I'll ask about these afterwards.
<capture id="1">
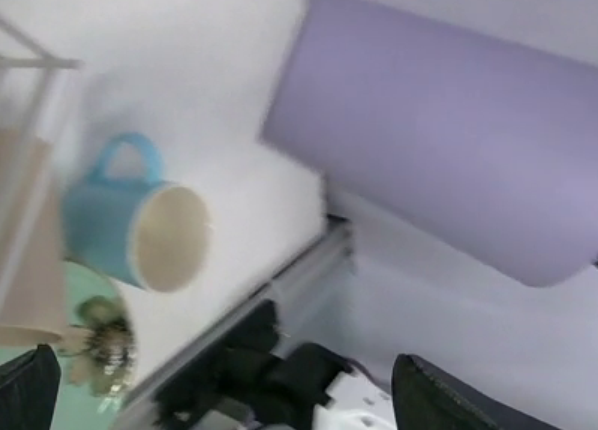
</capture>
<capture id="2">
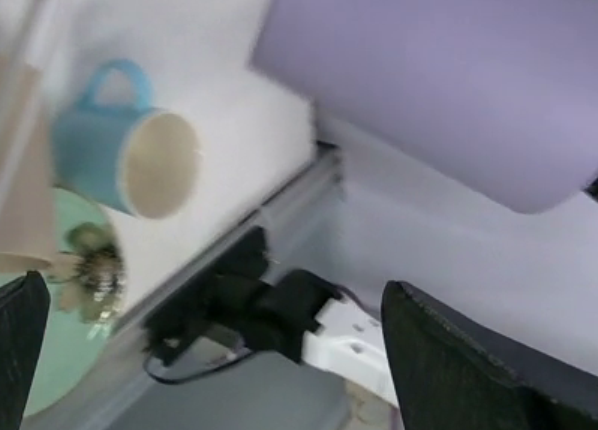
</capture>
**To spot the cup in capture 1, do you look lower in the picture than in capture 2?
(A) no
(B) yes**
(B) yes

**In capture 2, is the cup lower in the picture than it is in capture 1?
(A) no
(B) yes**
(A) no

